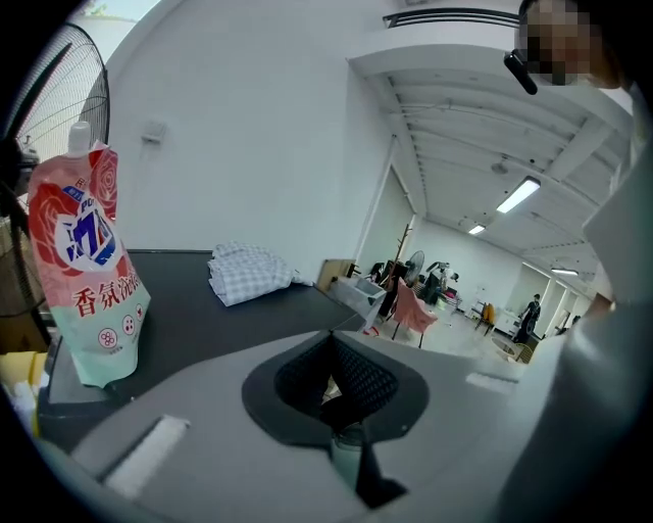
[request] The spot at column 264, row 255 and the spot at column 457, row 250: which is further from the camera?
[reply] the spot at column 457, row 250
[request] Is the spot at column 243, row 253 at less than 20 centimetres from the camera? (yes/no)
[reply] no
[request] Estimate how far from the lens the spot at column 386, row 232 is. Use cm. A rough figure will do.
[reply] 312 centimetres
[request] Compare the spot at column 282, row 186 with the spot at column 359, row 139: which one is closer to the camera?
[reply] the spot at column 282, row 186
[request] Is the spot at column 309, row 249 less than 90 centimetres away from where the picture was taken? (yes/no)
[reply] no
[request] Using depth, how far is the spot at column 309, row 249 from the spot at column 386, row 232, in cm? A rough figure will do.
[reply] 237 centimetres
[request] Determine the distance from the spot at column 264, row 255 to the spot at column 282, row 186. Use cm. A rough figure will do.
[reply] 56 centimetres
